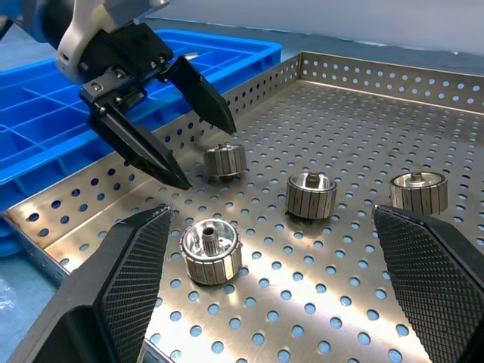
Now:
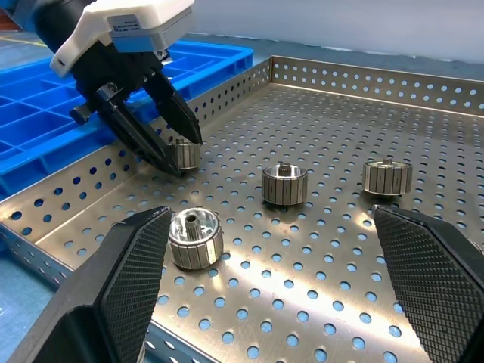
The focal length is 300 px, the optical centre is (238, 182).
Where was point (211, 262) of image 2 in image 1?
[228, 277]
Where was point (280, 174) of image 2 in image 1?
[307, 185]
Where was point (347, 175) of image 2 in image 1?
[378, 185]
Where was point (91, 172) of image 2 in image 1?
[110, 173]
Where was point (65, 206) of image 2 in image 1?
[82, 207]
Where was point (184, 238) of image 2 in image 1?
[201, 252]
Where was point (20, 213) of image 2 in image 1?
[37, 215]
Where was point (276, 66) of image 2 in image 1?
[305, 62]
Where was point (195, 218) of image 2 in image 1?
[213, 231]
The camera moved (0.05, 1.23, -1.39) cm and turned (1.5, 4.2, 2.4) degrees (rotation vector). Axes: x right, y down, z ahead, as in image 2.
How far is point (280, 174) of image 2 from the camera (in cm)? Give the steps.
In image 1: (307, 185)
Lens distortion: small
Without the rotation = (307, 185) rotated by (-1.5, -4.2, -2.4) degrees = (284, 190)
Disparity in y = 190 − 174 = 16 px
Pixels from centre = 190 − 182 = 8 px
Depth = (focal length × move down − pixels from centre × move ahead) ÷ disparity = (300 × 1.23 − 8 × (-1.39)) ÷ 16 = (369 − (-11.12)) ÷ 16 = 380.12 ÷ 16 = 23.8 cm
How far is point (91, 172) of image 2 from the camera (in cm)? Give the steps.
In image 1: (110, 173)
Lens distortion: small
Without the rotation = (110, 173) rotated by (-1.5, -4.2, -2.4) degrees = (83, 187)
Disparity in y = 187 − 172 = 15 px
Pixels from centre = 187 − 182 = 5 px
Depth = (focal length × move down − pixels from centre × move ahead) ÷ disparity = (300 × 1.23 − 5 × (-1.39)) ÷ 15 = (369 − (-6.95)) ÷ 15 = 375.95 ÷ 15 = 25.1 cm
